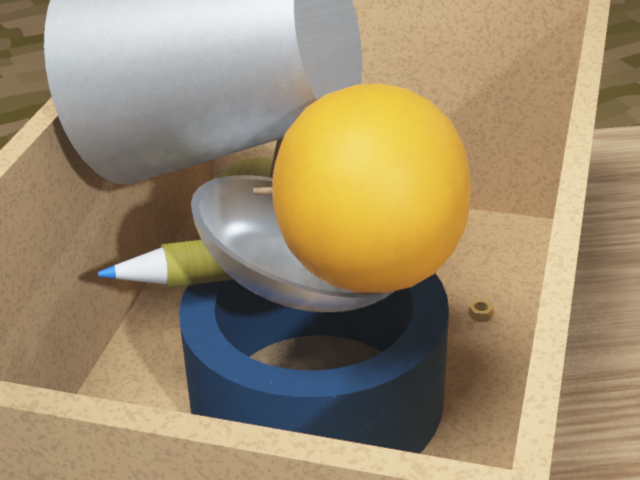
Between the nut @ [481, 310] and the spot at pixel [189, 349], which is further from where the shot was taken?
the nut @ [481, 310]
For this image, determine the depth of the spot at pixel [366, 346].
47.9 cm
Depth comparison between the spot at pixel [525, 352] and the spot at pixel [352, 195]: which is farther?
the spot at pixel [525, 352]
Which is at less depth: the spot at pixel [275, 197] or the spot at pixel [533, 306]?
the spot at pixel [275, 197]
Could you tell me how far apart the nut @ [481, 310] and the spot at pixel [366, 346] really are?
5.7 cm
